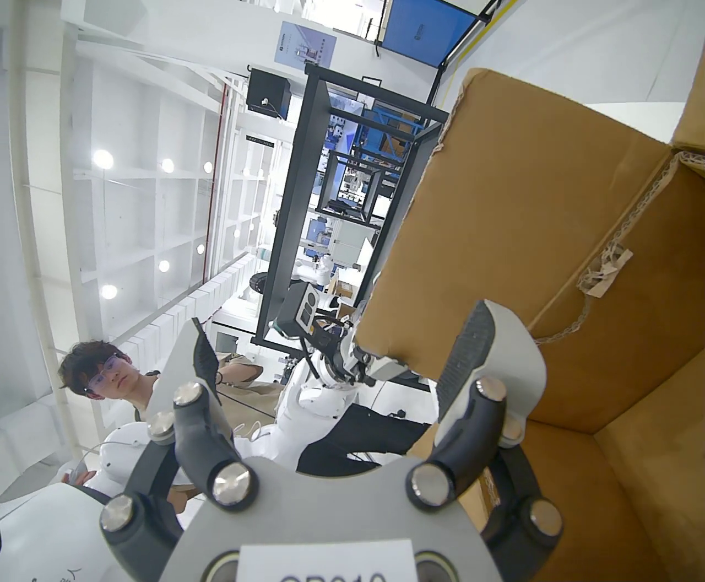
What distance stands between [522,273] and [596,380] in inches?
4.89

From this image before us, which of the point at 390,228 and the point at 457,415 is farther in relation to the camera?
the point at 390,228

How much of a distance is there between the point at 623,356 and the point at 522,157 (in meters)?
0.176

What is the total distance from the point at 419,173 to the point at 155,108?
4.463 metres

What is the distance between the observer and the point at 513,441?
7.3cm

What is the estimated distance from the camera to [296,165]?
0.669m

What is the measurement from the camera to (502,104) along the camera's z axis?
0.472 feet

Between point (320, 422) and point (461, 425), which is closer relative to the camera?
point (461, 425)

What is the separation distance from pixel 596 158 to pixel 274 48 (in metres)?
3.782

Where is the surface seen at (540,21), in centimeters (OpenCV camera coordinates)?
(135.5, -180.9, 152.2)

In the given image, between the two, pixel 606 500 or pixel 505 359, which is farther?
pixel 606 500

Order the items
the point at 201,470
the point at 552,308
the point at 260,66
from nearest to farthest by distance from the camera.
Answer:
1. the point at 201,470
2. the point at 552,308
3. the point at 260,66

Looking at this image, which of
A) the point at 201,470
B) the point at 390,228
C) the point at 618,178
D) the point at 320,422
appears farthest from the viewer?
the point at 390,228

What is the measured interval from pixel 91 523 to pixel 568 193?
2.110 feet

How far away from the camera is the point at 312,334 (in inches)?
13.79

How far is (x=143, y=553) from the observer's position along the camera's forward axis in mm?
55

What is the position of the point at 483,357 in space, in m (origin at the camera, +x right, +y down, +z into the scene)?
(0.043, 0.020, 0.077)

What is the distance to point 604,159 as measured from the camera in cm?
14.0

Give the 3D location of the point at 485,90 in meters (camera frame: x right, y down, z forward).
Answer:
(0.085, -0.116, 0.143)

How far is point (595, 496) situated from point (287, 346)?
0.799 meters

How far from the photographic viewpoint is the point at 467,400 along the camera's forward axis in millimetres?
71

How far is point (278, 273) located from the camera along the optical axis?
795mm

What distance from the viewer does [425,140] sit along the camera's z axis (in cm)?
72.9
